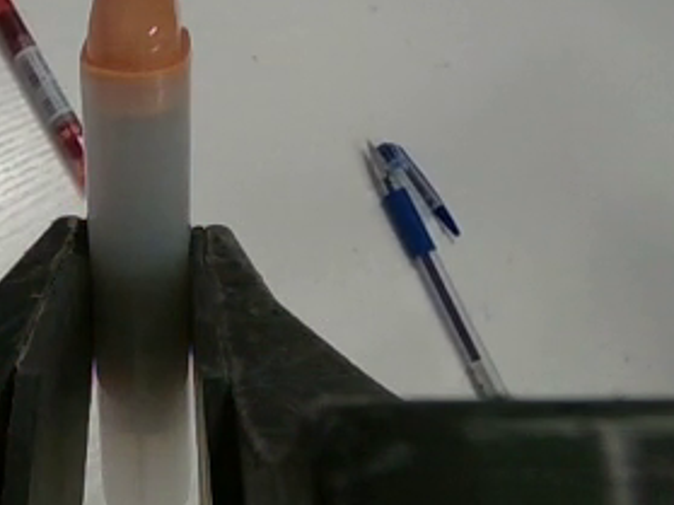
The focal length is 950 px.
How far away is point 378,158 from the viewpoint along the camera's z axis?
1.358ft

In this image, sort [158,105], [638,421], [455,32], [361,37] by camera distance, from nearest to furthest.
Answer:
1. [638,421]
2. [158,105]
3. [361,37]
4. [455,32]

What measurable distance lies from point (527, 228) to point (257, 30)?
153mm

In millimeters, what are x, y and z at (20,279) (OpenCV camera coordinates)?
(-37, 3, 109)

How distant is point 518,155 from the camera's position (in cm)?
46.6

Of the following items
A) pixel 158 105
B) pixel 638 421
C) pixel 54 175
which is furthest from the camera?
pixel 54 175

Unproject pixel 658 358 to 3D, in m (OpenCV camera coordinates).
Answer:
(0.143, 0.046, 0.464)

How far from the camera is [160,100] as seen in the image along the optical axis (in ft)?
0.377

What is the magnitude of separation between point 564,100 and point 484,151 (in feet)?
0.242

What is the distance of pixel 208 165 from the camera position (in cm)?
36.5

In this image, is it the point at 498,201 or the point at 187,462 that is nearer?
the point at 187,462

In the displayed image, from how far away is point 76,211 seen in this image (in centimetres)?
32.7

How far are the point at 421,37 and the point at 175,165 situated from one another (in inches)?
14.10

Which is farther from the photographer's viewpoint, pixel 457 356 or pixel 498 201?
pixel 498 201

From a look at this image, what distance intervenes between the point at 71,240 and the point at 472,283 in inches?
12.01

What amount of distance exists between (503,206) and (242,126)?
0.437 feet

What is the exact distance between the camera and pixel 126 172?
0.118m

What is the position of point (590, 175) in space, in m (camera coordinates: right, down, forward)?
(0.123, -0.039, 0.490)

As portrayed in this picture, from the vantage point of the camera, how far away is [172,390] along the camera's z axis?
0.269 feet

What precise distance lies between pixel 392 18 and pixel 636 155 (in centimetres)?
15.2

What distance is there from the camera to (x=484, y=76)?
475 millimetres

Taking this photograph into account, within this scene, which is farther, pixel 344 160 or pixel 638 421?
pixel 344 160

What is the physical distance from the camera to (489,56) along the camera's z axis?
0.483m
